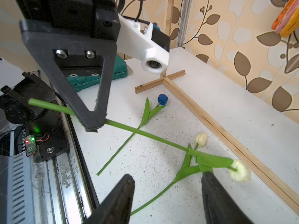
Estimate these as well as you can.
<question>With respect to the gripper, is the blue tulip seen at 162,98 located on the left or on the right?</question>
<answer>Left.</answer>
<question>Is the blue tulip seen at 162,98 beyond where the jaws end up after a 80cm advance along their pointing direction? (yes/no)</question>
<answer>No.</answer>
